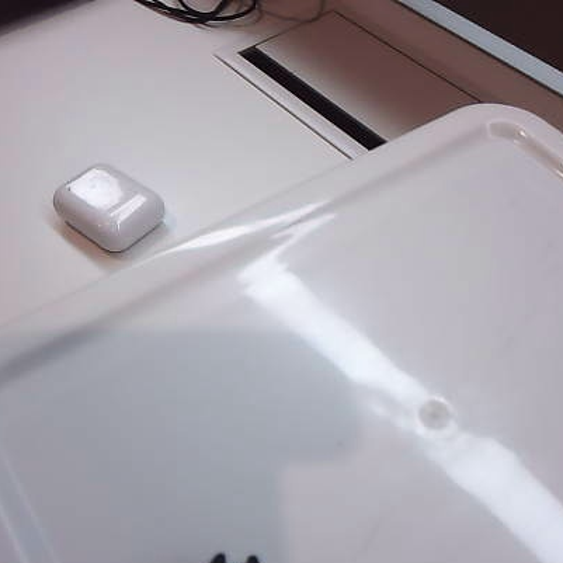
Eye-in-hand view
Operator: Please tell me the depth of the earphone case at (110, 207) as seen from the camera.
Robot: 0.347 m.
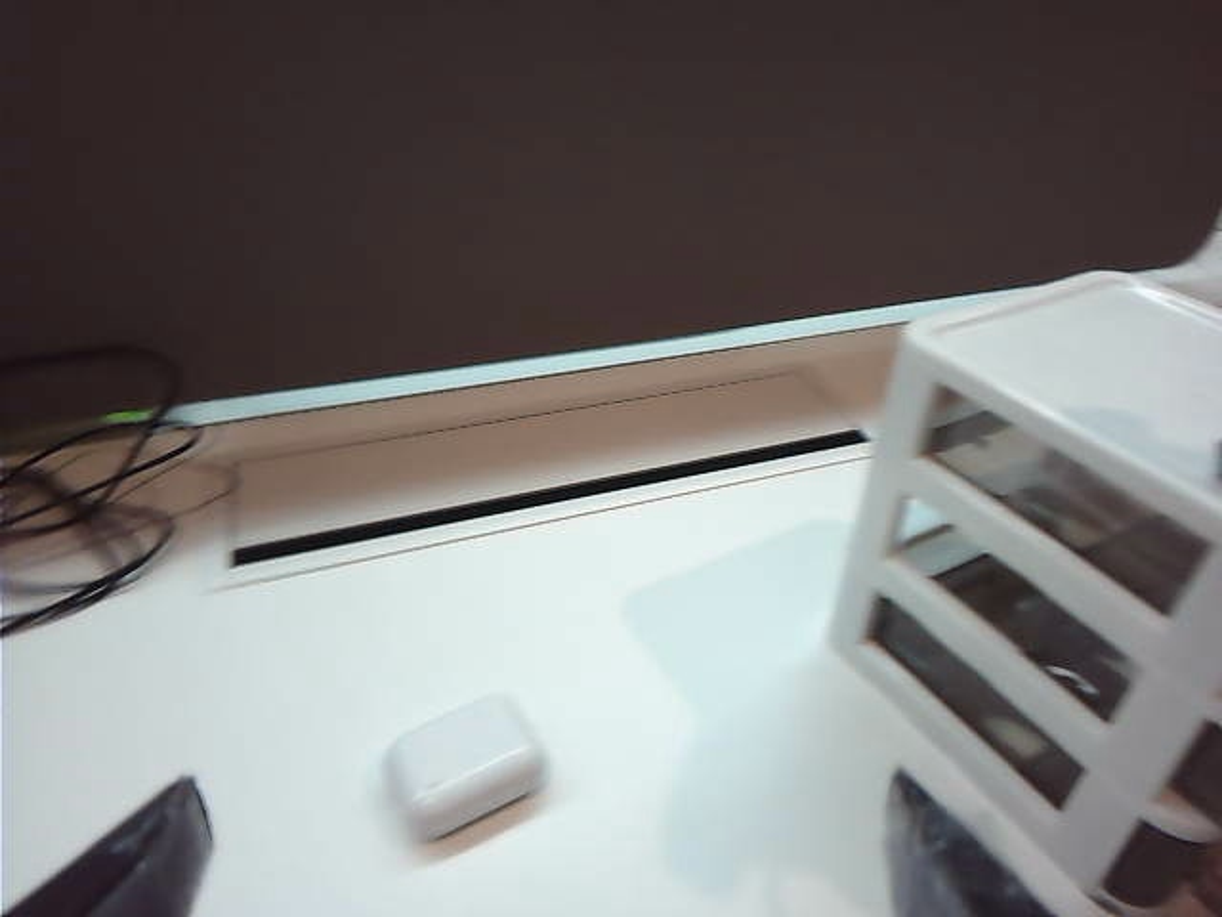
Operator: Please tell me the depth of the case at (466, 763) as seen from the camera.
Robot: 0.321 m.
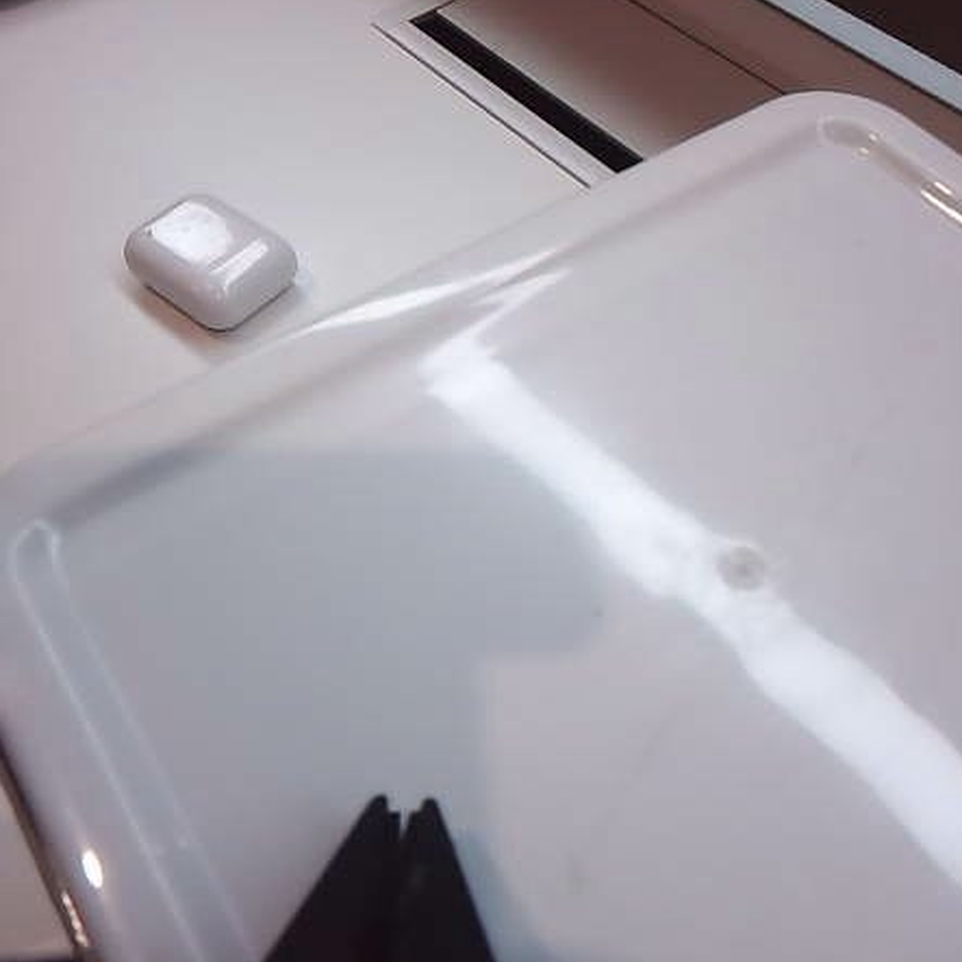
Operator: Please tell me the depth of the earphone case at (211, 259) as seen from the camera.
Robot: 0.347 m.
